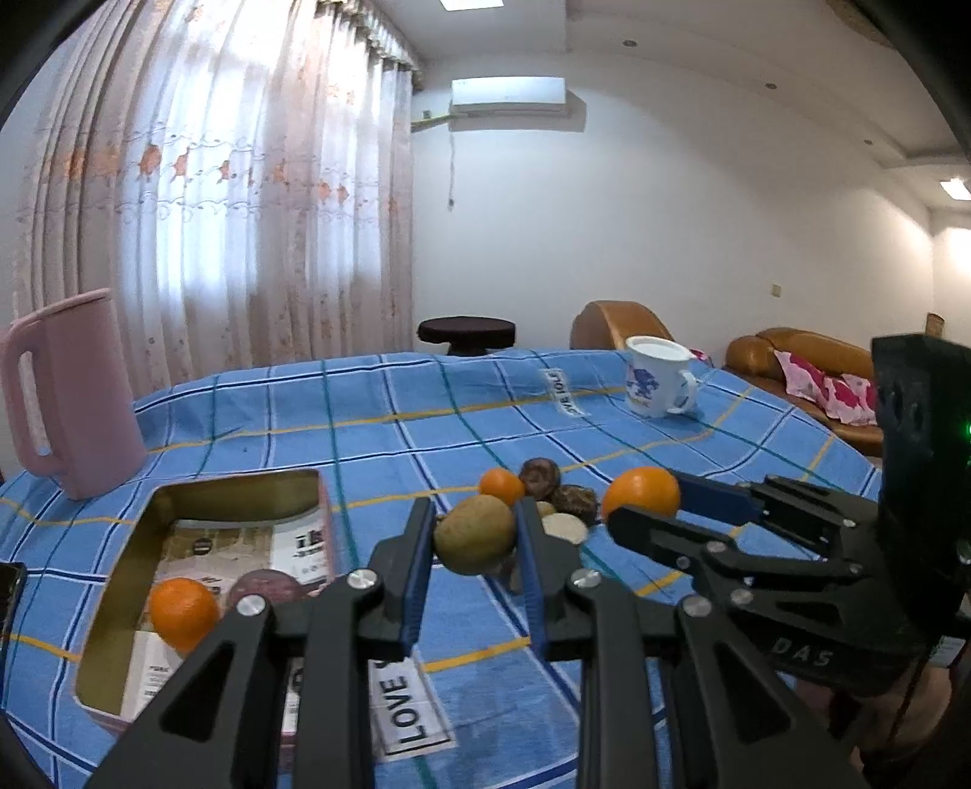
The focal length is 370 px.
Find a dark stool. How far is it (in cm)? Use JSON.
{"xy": [468, 334], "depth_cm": 211.5}
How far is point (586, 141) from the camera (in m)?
1.998
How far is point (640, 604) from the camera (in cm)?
7.2
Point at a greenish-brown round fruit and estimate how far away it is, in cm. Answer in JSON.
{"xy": [474, 538], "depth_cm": 10.4}
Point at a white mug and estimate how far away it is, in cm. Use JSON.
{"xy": [659, 377], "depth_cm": 45.8}
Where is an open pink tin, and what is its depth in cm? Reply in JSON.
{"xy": [237, 483], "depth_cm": 23.8}
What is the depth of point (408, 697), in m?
0.142
